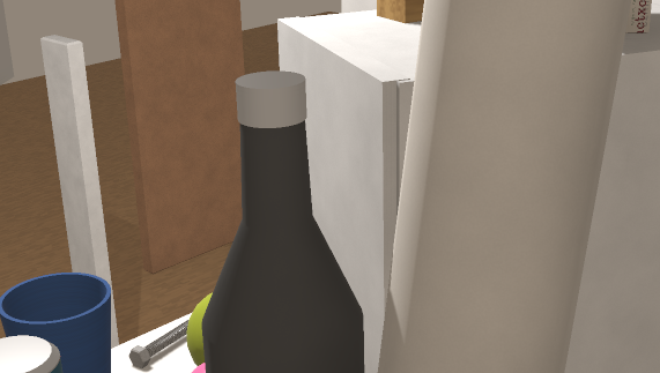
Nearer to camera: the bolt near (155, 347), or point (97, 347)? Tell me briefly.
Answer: Should be point (97, 347).
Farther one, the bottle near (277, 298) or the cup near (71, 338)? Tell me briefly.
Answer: The cup, I'd say.
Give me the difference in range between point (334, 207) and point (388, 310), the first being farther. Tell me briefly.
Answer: 21 cm more distance.
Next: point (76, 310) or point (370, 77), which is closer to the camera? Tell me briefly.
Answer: Point (370, 77) is closest.
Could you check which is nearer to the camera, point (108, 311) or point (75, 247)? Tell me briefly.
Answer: Point (108, 311) is in front.
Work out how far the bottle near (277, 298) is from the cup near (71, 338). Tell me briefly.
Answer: It comes to 26 cm.
